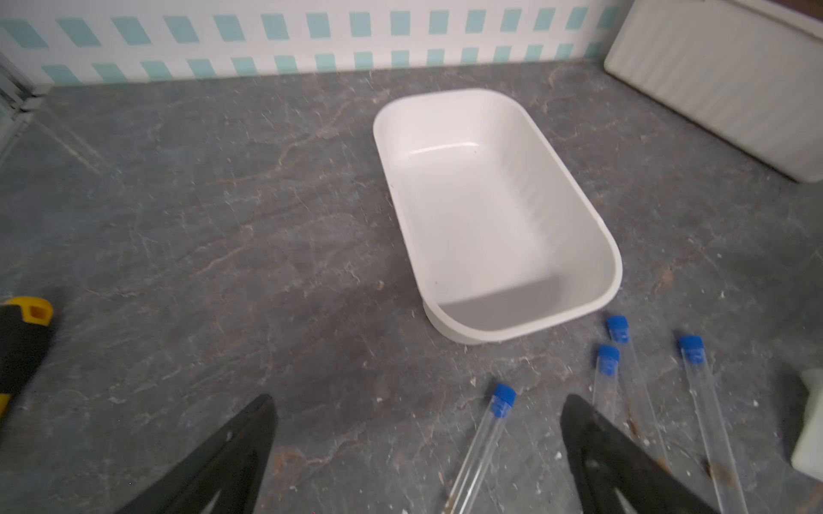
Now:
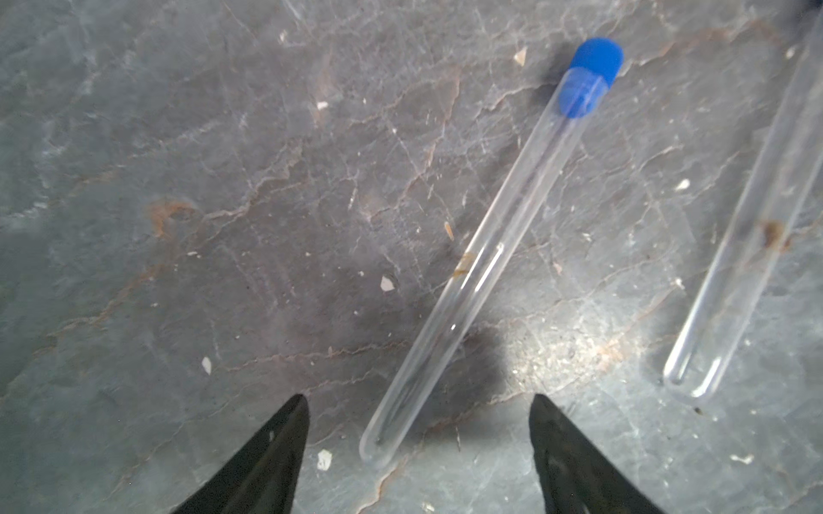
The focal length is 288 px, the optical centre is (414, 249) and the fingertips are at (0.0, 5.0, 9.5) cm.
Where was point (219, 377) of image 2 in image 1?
out of view
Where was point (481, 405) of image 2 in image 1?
out of view
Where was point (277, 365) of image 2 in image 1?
out of view
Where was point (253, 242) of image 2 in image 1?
[331, 481]
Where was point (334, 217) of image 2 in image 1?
[379, 466]
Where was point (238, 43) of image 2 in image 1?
[343, 365]
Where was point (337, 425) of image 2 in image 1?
out of view
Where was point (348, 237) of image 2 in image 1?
[385, 481]
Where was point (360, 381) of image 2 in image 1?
out of view
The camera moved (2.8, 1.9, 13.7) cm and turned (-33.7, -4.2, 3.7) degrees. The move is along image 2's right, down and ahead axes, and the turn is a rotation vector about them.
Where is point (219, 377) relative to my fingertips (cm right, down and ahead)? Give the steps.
Match in image 1: out of view, so can't triangulate
Depth by eye: about 11.5 cm
Right of the camera: about -7.8 cm
Down from the camera: about 4.8 cm
Offset = (right, down, depth) - fingertips = (-7.8, 4.8, 11.5) - (0.0, 5.0, 9.5) = (-7.8, -0.2, 2.0) cm
Between the fingers? no
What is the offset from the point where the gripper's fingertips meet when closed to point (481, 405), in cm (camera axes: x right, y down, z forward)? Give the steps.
Match in image 1: out of view, so can't triangulate
Depth by eye: about 11.3 cm
Right of the camera: about 2.6 cm
Down from the camera: about 5.7 cm
Offset = (right, down, depth) - fingertips = (2.6, 5.7, 11.3) - (0.0, 5.0, 9.5) = (2.6, 0.7, 1.8) cm
Between the fingers? maybe
